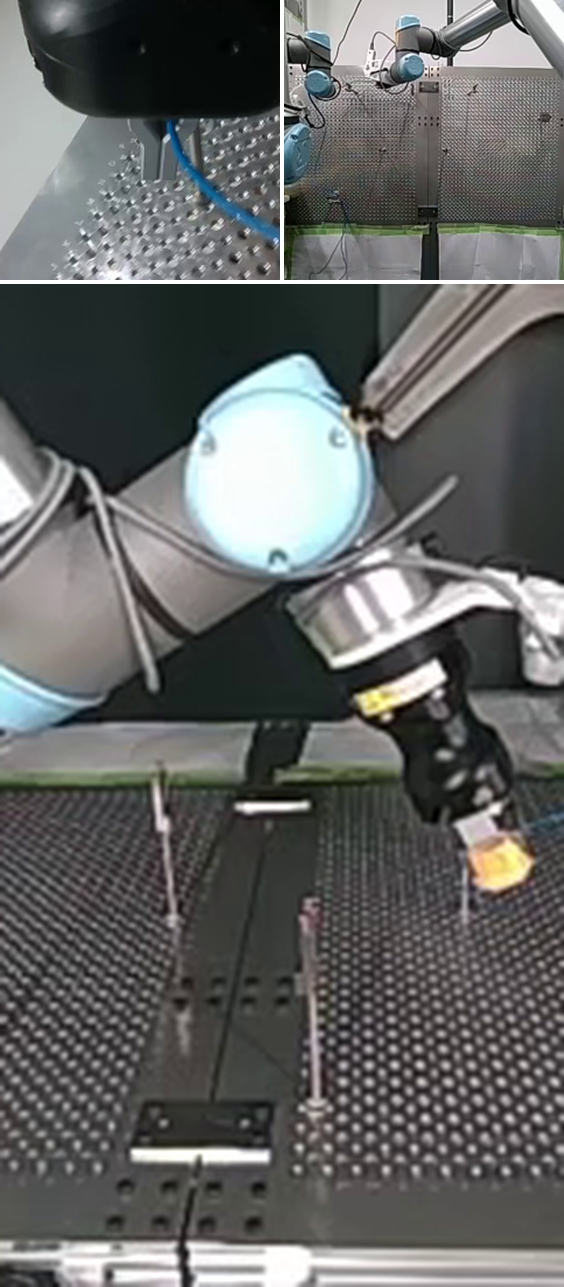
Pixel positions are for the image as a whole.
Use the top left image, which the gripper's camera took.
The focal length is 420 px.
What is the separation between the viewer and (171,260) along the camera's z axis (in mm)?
311

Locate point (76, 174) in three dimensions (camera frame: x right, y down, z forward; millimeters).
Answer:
(-56, 31, 364)

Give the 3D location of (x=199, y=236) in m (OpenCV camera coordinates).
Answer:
(0.045, 0.073, 0.315)

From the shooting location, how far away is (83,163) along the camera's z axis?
370 millimetres

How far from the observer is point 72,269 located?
31.7 centimetres

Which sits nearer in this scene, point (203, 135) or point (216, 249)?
point (216, 249)

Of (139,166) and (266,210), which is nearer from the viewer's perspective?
(266,210)

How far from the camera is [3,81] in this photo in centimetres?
145.9

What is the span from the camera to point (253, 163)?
1.120 ft

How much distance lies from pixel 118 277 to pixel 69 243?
0.050m

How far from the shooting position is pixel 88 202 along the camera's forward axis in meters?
0.347

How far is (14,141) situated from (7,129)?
0.059 meters

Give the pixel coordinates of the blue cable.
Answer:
(257,227)

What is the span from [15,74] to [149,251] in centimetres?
127.4

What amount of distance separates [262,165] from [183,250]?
9.5 cm

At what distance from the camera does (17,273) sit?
32.2 cm

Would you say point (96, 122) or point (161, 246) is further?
point (96, 122)

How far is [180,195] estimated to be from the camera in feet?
1.104
